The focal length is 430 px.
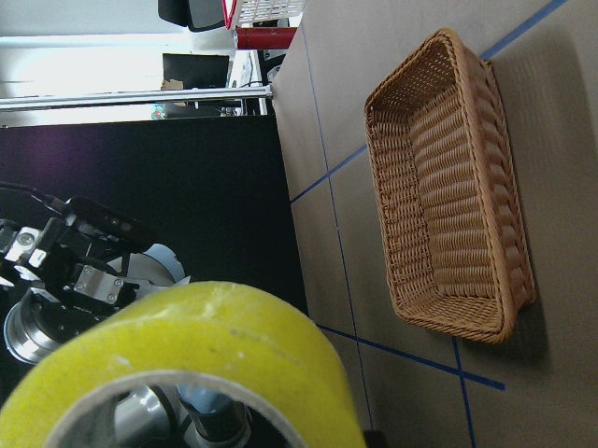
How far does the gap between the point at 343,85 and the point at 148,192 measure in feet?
2.445

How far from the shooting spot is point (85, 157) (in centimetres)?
131.6

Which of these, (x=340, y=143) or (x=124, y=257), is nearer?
(x=124, y=257)

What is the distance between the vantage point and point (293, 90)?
1235 mm

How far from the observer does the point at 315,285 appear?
1.298 m

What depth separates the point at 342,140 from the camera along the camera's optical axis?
3.104 ft

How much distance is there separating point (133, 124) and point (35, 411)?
1.380 metres

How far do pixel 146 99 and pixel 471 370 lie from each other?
1169mm

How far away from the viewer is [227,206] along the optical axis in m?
1.401

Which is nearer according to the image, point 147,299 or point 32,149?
point 147,299

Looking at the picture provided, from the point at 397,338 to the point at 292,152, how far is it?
70.4cm

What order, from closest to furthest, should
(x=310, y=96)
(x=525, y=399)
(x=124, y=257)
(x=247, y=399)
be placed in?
1. (x=247, y=399)
2. (x=124, y=257)
3. (x=525, y=399)
4. (x=310, y=96)

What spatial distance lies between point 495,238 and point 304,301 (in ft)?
3.385

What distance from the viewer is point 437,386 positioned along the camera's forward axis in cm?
70.3

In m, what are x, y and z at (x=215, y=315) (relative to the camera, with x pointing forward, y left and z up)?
(0.121, 0.024, -0.026)

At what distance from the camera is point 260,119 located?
146.6cm

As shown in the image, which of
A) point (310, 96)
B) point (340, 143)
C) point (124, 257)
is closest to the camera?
point (124, 257)

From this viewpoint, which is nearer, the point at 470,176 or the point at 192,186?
the point at 470,176

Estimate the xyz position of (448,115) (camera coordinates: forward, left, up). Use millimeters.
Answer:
(562, -193, 140)

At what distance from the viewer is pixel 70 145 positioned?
4.298 feet

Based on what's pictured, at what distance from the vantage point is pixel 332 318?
3.912 feet

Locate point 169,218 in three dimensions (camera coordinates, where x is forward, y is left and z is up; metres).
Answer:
(1.354, 0.409, 0.012)

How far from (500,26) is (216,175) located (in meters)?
1.056
